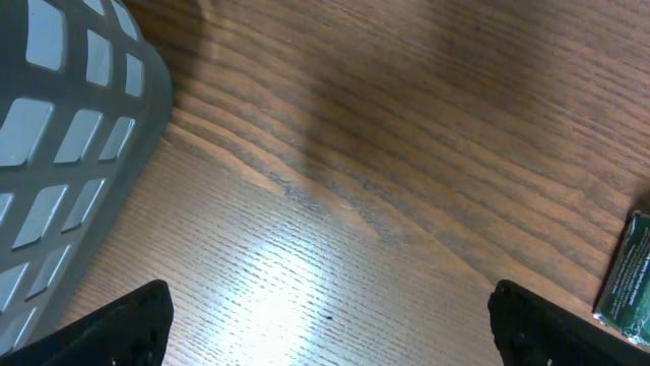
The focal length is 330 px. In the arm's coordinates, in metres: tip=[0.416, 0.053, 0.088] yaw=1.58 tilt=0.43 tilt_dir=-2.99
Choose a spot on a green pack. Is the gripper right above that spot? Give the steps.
Green pack: pixel (622, 313)
Going straight down, the gripper lands at: (337, 236)
Gap right in the picture ≈ 0.151 m
Gap up in the picture ≈ -0.034 m
Picture right, in the arm's axes = (cos(yaw), sin(yaw)) = (cos(1.58), sin(1.58)) = (-0.009, 1.000)
Picture up, in the arm's axes = (-sin(yaw), cos(yaw)) = (-1.000, -0.009)
Move = gap right × picture right + gap up × picture up = 0.151 × (-0.009, 1.000) + (-0.034) × (-1.000, -0.009) = (0.033, 0.151) m
New position = tip + move = (0.416, 0.053) + (0.033, 0.151) = (0.449, 0.204) m
Distance to move = √(0.033² + 0.151²) = 0.155 m
Lined up (within 0.02 m)? 0.155 ≥ 0.02, so no
